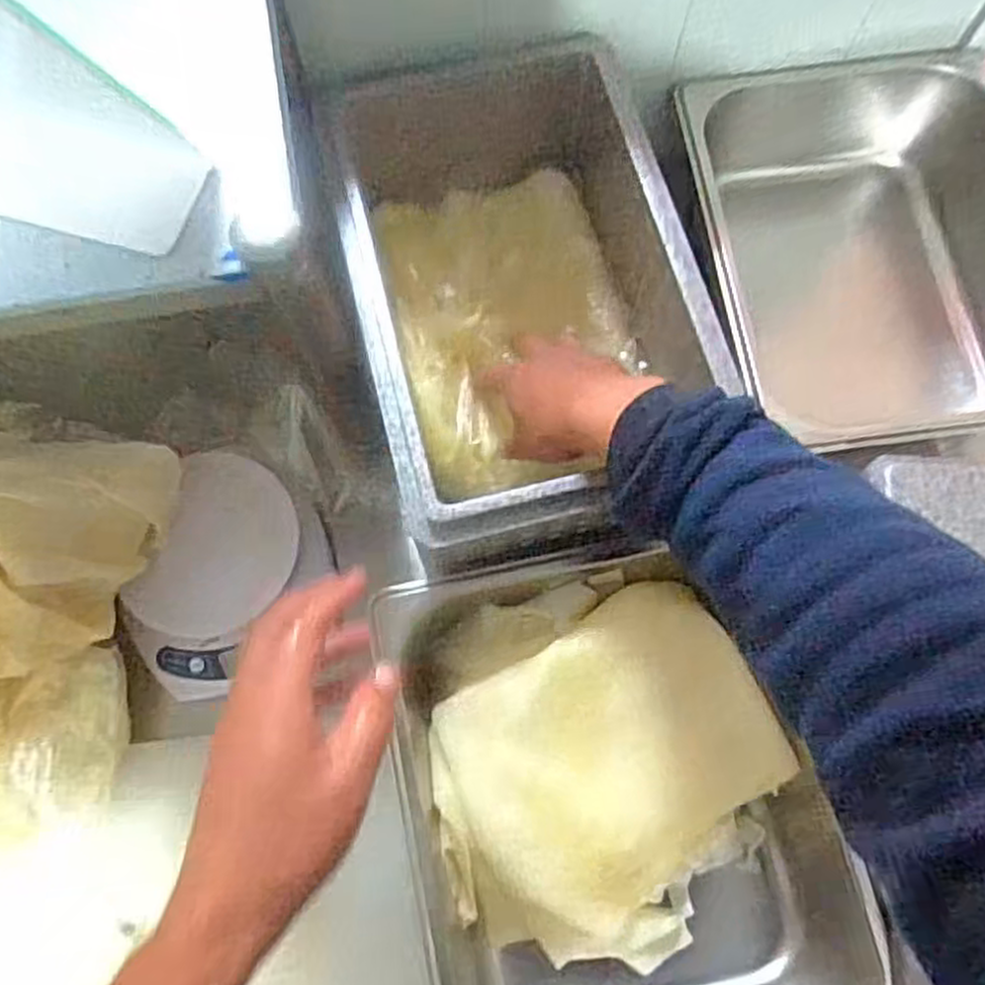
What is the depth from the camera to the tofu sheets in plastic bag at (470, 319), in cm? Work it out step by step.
Edge pixels: (478, 190), (549, 479)
Actual span across the line of sight ≈ 22.8 cm
Span in the image = sqrt((549 - 478)^2 + (479 - 190)^2) = 298 px
Focal length ≈ 780 px
Depth = focal length * actual span / span in the image = 780 * 22.8 / 298 = 59.7 cm
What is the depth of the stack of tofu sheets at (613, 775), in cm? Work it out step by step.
Edge pixels: (641, 581), (641, 975)
Actual span across the line of sight ≈ 26.7 cm
Span in the image = 975 - 581 = 394 px
Depth = focal length * actual span / span in the image = 780 * 26.7 / 394 = 52.9 cm
